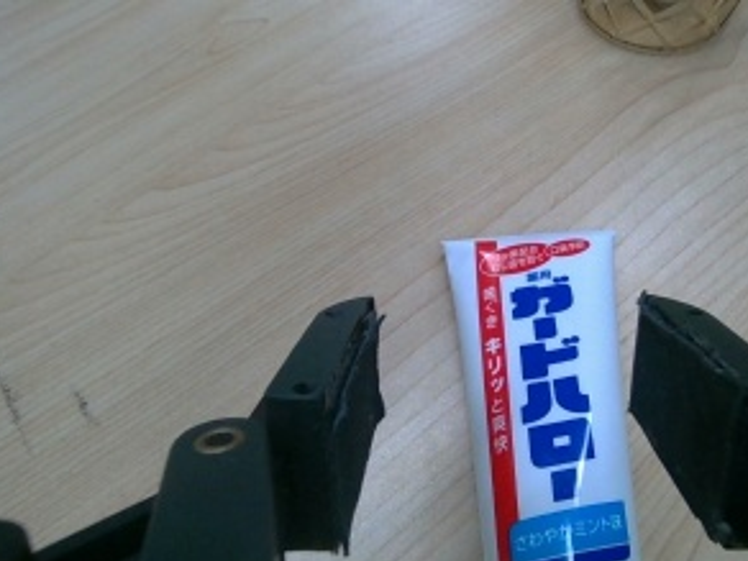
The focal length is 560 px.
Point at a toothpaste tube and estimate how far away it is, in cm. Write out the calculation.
Pixel: (534, 280)
Opposite edges: (471, 433), (624, 419)
Span in pixels = √((624 − 471)² + (433 − 419)²) = 154 px
Real span ≈ 4.7 cm
Depth = focal length × real span ÷ span in pixels = 560 × 4.7 ÷ 154 = 17.1 cm
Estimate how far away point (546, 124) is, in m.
0.23
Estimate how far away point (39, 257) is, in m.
0.22
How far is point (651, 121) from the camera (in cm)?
22.8
